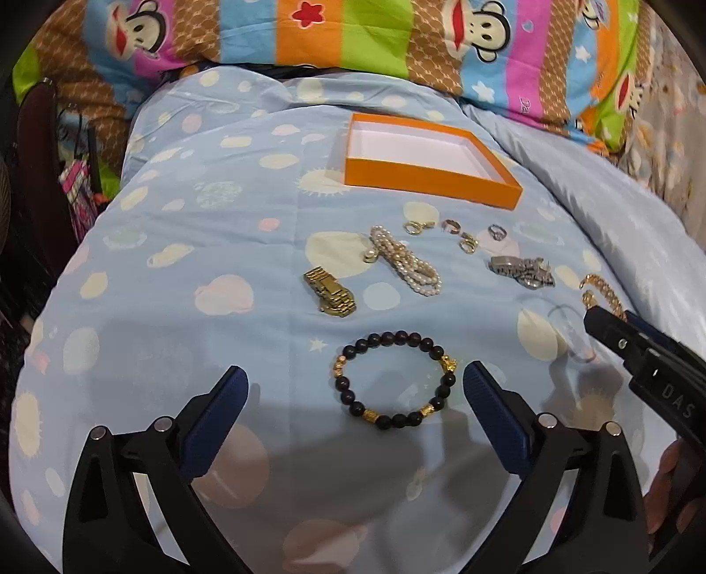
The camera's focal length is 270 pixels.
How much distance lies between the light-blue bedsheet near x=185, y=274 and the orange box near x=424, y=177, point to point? 9.5 inches
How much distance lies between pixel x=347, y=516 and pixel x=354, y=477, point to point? 0.9 inches
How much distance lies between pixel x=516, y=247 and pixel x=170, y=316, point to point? 11.9 inches
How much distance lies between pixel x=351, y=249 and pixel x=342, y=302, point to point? 2.2 inches
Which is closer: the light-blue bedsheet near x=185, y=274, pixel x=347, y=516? Pixel x=347, y=516
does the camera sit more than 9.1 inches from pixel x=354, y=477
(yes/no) No
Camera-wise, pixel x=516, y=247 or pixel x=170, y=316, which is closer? Pixel x=170, y=316
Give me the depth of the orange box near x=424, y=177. 10.2 inches
